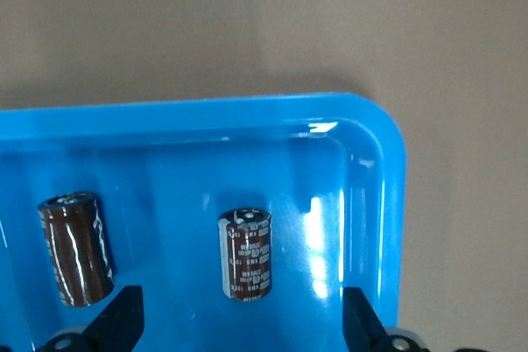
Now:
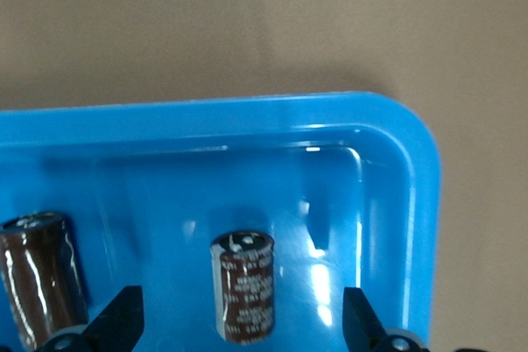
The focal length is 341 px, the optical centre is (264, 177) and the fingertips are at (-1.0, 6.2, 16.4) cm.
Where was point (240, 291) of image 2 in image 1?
[242, 255]
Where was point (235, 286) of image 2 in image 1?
[239, 252]
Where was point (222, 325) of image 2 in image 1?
[228, 285]
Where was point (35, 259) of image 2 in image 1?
[73, 230]
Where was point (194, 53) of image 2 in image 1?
[205, 60]
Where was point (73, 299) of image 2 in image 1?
[103, 266]
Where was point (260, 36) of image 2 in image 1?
[260, 45]
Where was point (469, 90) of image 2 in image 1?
[434, 91]
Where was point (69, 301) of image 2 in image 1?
[99, 267]
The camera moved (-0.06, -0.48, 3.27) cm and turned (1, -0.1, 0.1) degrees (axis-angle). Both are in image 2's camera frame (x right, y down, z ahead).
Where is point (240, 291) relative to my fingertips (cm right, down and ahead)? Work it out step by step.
Same point in image 1: (242, 255)
Lens distortion: small
Without the rotation = (242, 255) rotated by (-1, 0.1, -0.1) degrees = (243, 261)
Shift in y = 261 − 291 = -30 px
Pixels from centre = 261 − 177 = 84 px
Depth = (focal length × move down − pixels from centre × move ahead) ÷ shift = (341 × (-0.48) − 84 × 3.27) ÷ (-30) = (-163.68 − 274.68) ÷ (-30) = -438.36 ÷ (-30) = 14.6 cm
Right of the camera = (x − centre x) × depth ÷ focal length = (240 − 264) × 14.6 ÷ 341 = -1.0 cm
Down from the camera = (y − centre y) × depth ÷ focal length = (291 − 177) × 14.6 ÷ 341 = 4.9 cm
Offset = (right, down, depth) − fingertips = (-1.0, 4.9, 14.6) − (-1.0, 6.2, 16.4) = (0.0, -1.3, -1.8) cm
Would the fingertips close on that exact spot? maybe
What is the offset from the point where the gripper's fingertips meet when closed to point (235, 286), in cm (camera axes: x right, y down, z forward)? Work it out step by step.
Same point in image 1: (239, 252)
Lens distortion: small
Without the rotation = (239, 252) rotated by (-1, 0.1, -0.1) degrees = (240, 258)
Shift in y = 258 − 286 = -28 px
Pixels from centre = 258 − 177 = 81 px
Depth = (focal length × move down − pixels from centre × move ahead) ÷ shift = (341 × (-0.48) − 81 × 3.27) ÷ (-28) = (-163.68 − 264.87) ÷ (-28) = -428.55 ÷ (-28) = 15.3 cm
Right of the camera = (x − centre x) × depth ÷ focal length = (235 − 264) × 15.3 ÷ 341 = -1.3 cm
Down from the camera = (y − centre y) × depth ÷ focal length = (286 − 177) × 15.3 ÷ 341 = 4.9 cm
Offset = (right, down, depth) − fingertips = (-1.3, 4.9, 15.3) − (-1.0, 6.2, 16.4) = (-0.3, -1.3, -1.1) cm
Would the fingertips close on that exact spot? maybe
